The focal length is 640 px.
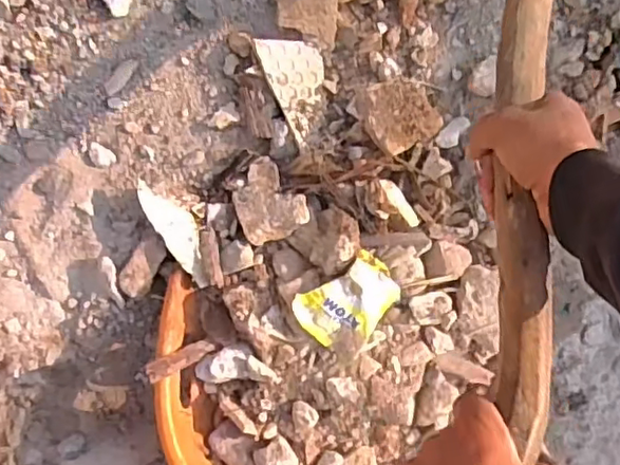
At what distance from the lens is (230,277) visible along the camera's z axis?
2.526 feet

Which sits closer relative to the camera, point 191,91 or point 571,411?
point 191,91

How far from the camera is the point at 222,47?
2.542 feet

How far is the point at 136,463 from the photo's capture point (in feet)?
2.72

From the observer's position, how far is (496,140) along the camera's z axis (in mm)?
440

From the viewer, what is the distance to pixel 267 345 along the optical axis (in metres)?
0.74

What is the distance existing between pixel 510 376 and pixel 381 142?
400 millimetres

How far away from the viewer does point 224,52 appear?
776mm

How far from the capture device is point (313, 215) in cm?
78.3

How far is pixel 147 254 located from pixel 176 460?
237 mm

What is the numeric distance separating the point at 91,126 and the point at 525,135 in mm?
548

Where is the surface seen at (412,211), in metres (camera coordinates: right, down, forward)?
(0.120, -0.024, 0.749)

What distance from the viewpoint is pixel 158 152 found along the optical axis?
792mm

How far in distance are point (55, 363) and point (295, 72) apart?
0.46 metres

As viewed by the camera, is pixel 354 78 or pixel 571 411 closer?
pixel 354 78

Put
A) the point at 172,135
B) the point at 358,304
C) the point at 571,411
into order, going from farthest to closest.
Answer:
the point at 571,411 > the point at 172,135 > the point at 358,304

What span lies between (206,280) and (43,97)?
287mm

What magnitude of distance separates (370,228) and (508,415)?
387 mm

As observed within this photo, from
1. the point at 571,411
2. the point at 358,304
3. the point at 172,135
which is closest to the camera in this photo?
the point at 358,304

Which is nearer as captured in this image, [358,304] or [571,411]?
[358,304]

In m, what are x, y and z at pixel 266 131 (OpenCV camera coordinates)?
(-0.052, -0.121, 0.777)

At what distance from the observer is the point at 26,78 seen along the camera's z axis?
75.7cm

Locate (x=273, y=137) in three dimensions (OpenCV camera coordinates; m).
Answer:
(-0.045, -0.115, 0.785)
